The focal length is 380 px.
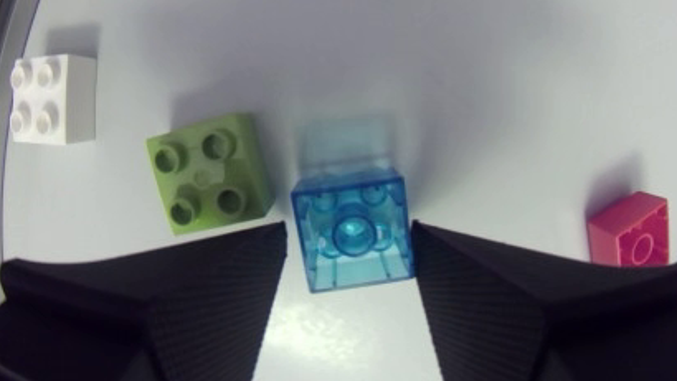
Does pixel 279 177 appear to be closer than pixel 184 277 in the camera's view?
No

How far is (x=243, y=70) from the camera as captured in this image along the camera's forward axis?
4.62 inches

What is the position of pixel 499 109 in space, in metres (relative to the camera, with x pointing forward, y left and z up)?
(0.120, -0.056, 0.027)

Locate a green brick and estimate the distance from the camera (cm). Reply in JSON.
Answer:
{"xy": [207, 172], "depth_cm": 10.6}

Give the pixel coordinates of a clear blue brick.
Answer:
(355, 233)

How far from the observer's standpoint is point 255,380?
0.144m

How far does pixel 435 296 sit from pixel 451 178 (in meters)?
0.042

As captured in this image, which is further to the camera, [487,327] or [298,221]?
[298,221]

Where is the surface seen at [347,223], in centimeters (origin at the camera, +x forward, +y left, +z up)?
(11.9, -0.3, -1.1)

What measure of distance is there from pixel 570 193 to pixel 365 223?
0.270 ft

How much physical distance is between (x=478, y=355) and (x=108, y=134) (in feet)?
0.456

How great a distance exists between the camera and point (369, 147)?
12.3 centimetres

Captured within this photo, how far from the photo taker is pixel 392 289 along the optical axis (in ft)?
0.442

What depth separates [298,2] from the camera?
112 millimetres

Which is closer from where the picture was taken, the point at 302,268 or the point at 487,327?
the point at 487,327

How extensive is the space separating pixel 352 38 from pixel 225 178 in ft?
0.198

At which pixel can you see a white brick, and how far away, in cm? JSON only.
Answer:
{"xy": [56, 99], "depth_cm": 10.0}

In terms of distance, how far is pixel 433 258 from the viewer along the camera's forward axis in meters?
0.106

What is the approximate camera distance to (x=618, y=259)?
11.0cm

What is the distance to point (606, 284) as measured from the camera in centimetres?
5.3
